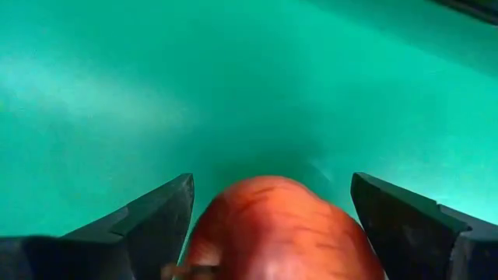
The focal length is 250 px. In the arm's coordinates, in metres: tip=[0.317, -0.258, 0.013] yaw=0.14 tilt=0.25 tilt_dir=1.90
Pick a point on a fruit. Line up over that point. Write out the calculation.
Fruit: at (280, 229)
Where the gripper would land: (278, 183)
Offset right in the image ~ -0.001 m
Offset up in the image ~ -0.004 m
Image right, in the arm's axes = (cos(yaw), sin(yaw)) = (cos(0.14), sin(0.14)) = (0.990, 0.140)
Image up, in the arm's axes = (-sin(yaw), cos(yaw)) = (-0.140, 0.990)
Move = offset right * image right + offset up * image up = -0.001 * (0.990, 0.140) + (-0.004) * (-0.140, 0.990) = (0.000, -0.004) m
New position = tip + move = (0.317, -0.258) + (0.000, -0.004) = (0.317, -0.262) m
Length of the move = sqrt(0.000**2 + (-0.004)**2) = 0.004 m
Already lined up (within 0.02 m)? 0.004 < 0.02, so yes
